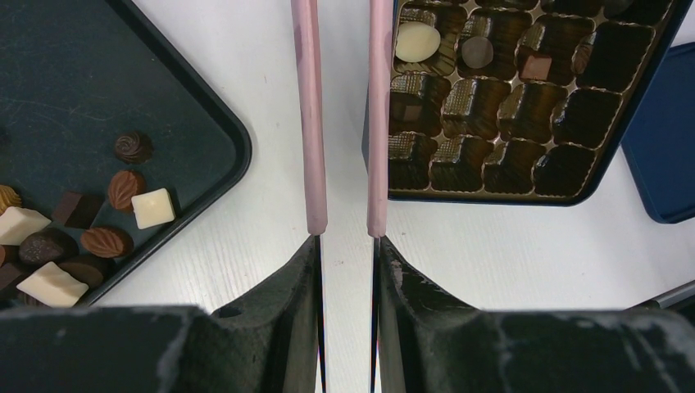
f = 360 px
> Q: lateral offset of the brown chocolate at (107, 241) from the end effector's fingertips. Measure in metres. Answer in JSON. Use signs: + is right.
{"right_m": -0.189}
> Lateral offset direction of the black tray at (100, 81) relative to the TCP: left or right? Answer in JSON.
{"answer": "left"}
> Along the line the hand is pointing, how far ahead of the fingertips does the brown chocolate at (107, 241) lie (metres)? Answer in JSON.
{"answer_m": 0.069}
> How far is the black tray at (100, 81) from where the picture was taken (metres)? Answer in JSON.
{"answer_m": 0.299}
